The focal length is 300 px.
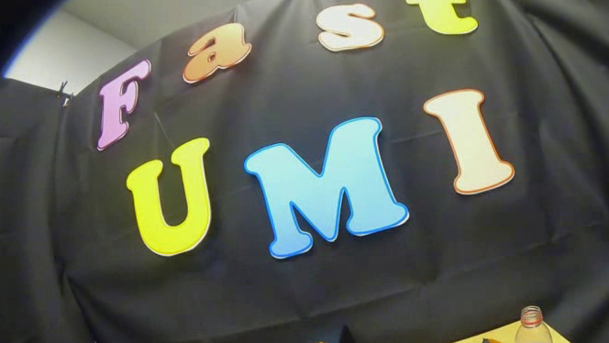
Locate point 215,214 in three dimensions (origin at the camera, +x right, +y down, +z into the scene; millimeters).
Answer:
(-224, 106, 697)

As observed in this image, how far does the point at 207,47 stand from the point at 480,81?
2.554 ft

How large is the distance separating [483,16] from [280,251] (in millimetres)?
933

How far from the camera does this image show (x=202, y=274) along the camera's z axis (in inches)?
26.87

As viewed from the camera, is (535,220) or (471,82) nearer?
(535,220)

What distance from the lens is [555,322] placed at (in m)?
0.39

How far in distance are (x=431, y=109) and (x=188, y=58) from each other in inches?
28.80

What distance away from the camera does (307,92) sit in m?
0.69

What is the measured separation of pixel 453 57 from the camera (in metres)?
0.63

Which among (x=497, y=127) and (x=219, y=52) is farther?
(x=219, y=52)

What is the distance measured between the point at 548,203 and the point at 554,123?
0.24 meters

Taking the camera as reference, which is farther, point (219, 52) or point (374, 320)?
point (219, 52)

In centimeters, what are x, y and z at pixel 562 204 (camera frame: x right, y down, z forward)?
(57.6, 6.1, 47.0)

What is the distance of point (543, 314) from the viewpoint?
427 mm

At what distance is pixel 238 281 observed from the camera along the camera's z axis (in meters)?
0.66

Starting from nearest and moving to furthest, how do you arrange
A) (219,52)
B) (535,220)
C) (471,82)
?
(535,220), (471,82), (219,52)

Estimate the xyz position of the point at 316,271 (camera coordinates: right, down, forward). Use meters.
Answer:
(0.020, 0.246, 0.614)

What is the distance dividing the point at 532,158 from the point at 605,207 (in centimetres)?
24.1

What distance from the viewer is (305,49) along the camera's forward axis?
72.7 centimetres

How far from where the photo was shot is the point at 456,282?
1.703ft

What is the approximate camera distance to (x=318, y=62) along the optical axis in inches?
27.83

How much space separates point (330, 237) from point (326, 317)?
0.698 feet

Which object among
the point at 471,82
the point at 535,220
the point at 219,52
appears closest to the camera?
the point at 535,220
